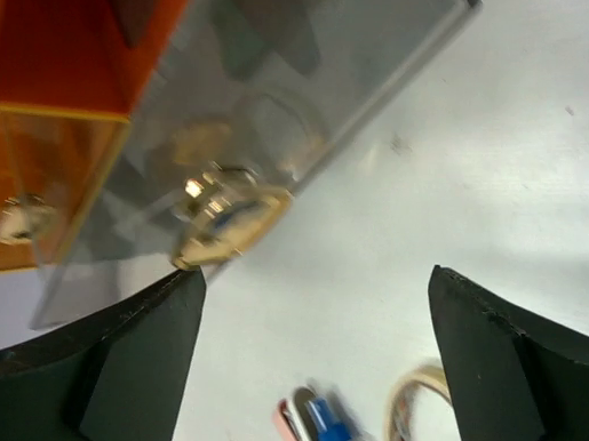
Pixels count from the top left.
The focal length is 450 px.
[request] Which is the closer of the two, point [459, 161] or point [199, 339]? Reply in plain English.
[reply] Of point [459, 161] and point [199, 339], the lower depth value goes to point [459, 161].
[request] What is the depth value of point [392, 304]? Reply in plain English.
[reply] The estimated depth of point [392, 304] from the camera is 32.1 centimetres.
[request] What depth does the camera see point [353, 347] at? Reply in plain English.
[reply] The depth at point [353, 347] is 34.9 centimetres.
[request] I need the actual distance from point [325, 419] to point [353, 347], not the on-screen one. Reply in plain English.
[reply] The 3D distance between point [325, 419] and point [353, 347] comes to 6.1 centimetres.
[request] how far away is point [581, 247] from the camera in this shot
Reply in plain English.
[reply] Point [581, 247] sits 23.1 centimetres from the camera.
